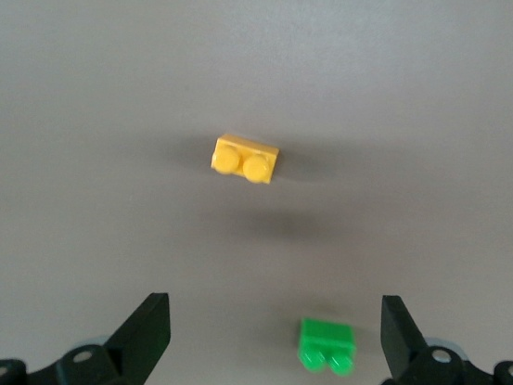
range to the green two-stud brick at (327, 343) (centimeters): 41.5
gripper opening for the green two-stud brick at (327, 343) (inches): 2.6
